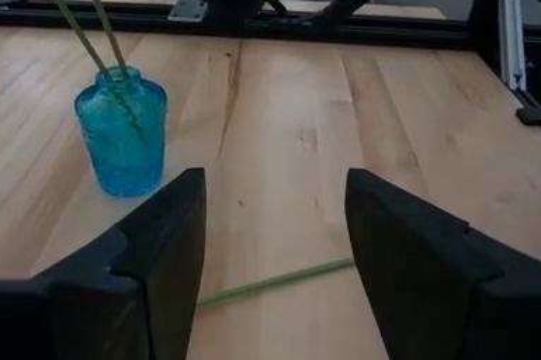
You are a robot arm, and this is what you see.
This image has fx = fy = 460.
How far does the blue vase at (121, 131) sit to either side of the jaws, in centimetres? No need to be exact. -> Left by 10 centimetres.
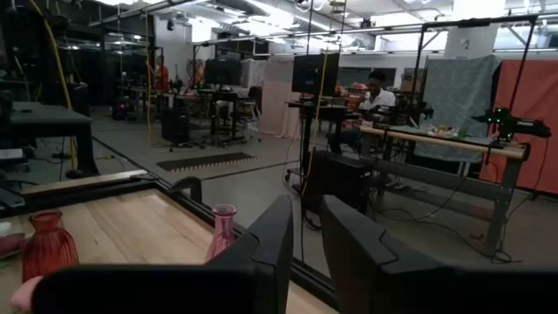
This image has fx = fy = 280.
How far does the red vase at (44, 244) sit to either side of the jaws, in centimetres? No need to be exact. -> Left by 34 centimetres.
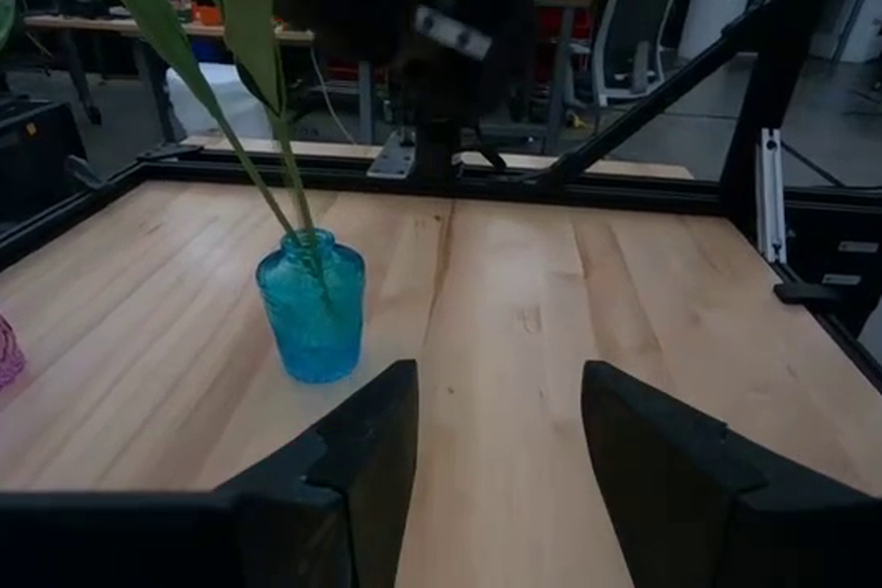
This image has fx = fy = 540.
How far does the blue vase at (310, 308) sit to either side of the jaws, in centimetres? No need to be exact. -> Left by 10 centimetres.
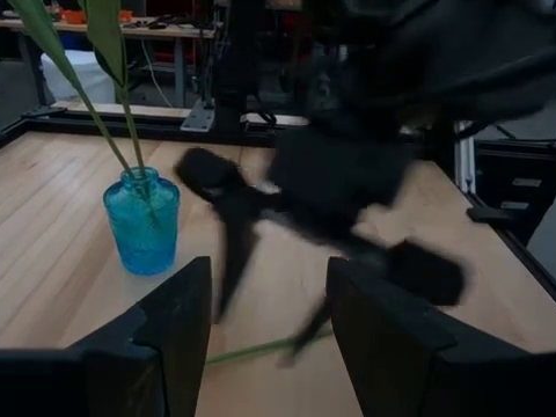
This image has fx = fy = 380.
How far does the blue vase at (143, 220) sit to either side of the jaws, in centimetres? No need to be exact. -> Left by 10 centimetres.
